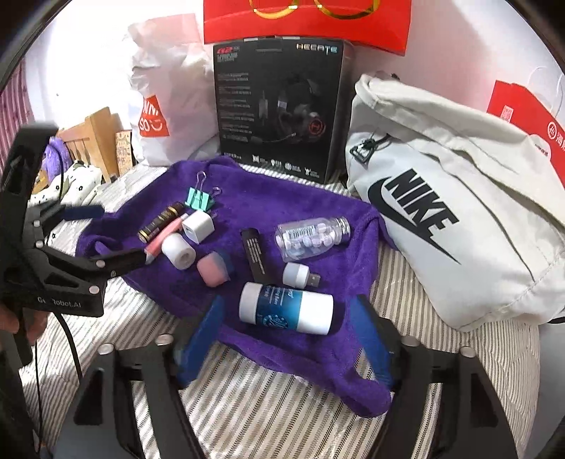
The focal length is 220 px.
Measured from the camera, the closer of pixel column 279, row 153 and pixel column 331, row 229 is pixel column 331, row 229.
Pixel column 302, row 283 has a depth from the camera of 199 millimeters.
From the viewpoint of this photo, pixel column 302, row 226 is 222 millimeters away.
